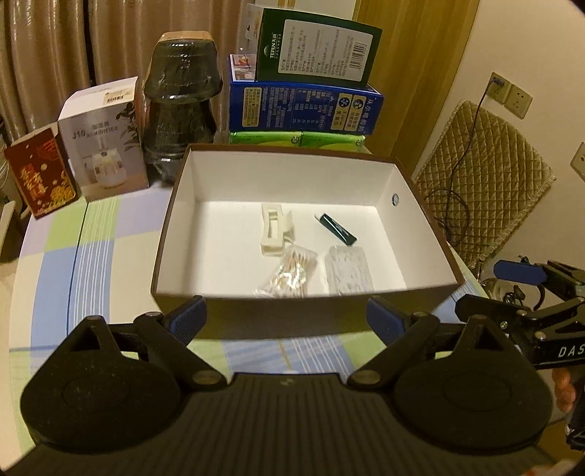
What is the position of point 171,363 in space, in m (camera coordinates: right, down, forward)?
(-0.033, 0.036, 0.065)

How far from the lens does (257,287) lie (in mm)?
367

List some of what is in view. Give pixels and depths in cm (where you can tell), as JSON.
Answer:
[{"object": "quilted chair", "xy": [483, 183], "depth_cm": 72.0}, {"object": "white clip", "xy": [274, 231], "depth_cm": 41.4}, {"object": "green carton", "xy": [318, 48], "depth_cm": 36.2}, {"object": "small dark green tube", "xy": [338, 229], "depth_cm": 44.8}, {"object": "red box", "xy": [40, 172]}, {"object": "blue carton", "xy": [304, 106], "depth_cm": 43.7}]

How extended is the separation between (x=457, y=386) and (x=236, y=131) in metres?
0.474

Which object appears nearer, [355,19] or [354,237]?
[354,237]

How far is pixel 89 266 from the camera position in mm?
339

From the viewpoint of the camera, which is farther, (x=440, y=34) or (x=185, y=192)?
(x=440, y=34)

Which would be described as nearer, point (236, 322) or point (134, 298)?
point (236, 322)

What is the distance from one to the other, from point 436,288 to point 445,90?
0.888m

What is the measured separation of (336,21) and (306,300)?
16.02 inches

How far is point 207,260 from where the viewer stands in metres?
0.387

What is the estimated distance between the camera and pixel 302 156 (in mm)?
411

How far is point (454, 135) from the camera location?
2.559 feet

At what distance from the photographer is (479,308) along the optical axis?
5.52 inches

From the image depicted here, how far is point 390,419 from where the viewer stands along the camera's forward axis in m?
0.045

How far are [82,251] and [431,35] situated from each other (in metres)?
1.024

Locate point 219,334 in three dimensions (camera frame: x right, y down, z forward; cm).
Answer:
(-8.0, 11.7, 29.6)

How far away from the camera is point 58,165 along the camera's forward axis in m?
0.335
